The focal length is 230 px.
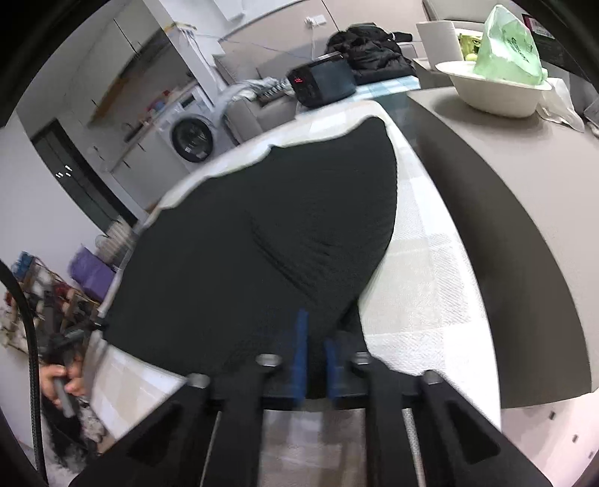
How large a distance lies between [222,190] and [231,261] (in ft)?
0.651

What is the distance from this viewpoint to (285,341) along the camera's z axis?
0.305 feet

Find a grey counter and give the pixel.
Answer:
(524,210)

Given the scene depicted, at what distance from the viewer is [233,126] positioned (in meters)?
1.637

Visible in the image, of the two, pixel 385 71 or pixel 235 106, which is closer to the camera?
pixel 385 71

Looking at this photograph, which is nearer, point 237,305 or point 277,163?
point 237,305

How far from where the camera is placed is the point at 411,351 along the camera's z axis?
12.8 centimetres

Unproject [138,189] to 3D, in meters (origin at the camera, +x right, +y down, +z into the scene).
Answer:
(-2.438, -1.000, 2.540)

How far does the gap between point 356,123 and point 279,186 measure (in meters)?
0.221

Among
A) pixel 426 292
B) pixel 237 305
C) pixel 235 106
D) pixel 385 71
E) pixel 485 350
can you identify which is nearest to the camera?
pixel 485 350

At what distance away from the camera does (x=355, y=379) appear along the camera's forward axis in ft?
0.238

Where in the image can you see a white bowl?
(494, 90)

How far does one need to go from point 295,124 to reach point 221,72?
196.7 cm

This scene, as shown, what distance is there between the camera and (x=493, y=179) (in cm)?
13.9

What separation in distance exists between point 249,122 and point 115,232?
1.403m

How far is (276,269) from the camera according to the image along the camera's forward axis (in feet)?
0.660

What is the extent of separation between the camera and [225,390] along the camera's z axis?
0.207 feet

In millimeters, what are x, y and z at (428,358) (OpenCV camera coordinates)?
(75, 62, 120)

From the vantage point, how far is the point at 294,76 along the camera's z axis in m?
0.807
